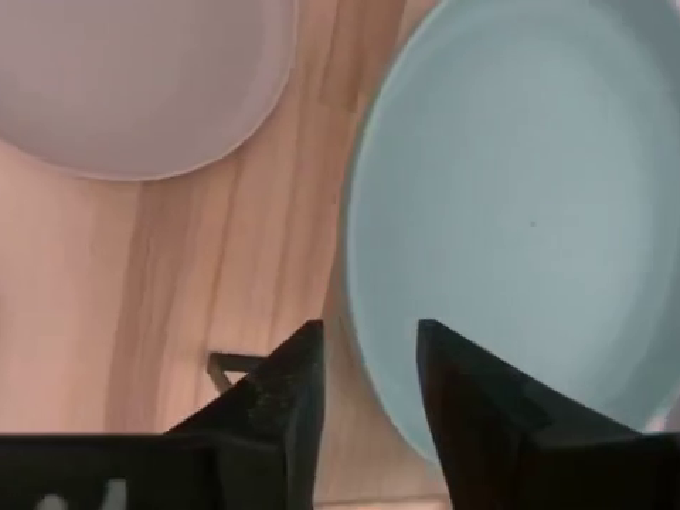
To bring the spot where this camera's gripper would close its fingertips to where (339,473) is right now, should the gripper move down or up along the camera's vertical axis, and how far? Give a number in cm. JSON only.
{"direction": "down", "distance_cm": 14.9}

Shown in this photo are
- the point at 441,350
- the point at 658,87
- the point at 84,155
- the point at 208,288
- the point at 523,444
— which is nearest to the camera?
the point at 523,444

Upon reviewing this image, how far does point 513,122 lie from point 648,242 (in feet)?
0.36

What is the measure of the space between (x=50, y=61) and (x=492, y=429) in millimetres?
264

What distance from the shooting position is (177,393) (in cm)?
28.6

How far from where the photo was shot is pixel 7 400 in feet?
0.80

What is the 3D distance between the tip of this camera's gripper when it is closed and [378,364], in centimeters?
4.8

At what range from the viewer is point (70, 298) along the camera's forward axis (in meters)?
0.25

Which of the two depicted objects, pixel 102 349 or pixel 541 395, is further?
pixel 102 349

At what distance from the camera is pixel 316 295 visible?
1.051 ft

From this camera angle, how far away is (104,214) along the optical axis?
9.94 inches

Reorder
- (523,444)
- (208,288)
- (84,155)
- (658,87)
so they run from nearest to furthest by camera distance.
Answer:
(523,444)
(658,87)
(84,155)
(208,288)

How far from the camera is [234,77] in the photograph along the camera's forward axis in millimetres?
268

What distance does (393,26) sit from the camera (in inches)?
12.28

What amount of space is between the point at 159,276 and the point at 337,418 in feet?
0.55

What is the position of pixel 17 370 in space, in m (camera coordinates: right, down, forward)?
(-0.175, 0.063, 0.244)

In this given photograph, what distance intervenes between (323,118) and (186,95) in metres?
0.09

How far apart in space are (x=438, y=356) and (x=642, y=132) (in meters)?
0.17

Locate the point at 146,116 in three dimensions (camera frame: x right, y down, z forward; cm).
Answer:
(-10.6, -7.6, 25.1)

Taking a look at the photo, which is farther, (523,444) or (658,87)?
(658,87)

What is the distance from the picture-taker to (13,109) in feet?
0.74

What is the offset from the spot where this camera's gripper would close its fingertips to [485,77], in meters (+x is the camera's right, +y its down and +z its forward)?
(0.040, -0.079, 0.047)

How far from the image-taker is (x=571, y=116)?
17.9 centimetres

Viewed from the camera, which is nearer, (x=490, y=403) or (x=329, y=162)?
(x=490, y=403)

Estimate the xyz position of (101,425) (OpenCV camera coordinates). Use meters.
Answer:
(-0.141, 0.101, 0.268)

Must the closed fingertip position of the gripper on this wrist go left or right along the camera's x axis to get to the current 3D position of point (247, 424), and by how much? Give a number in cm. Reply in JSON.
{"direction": "left", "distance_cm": 2.1}

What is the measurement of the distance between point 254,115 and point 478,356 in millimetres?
225
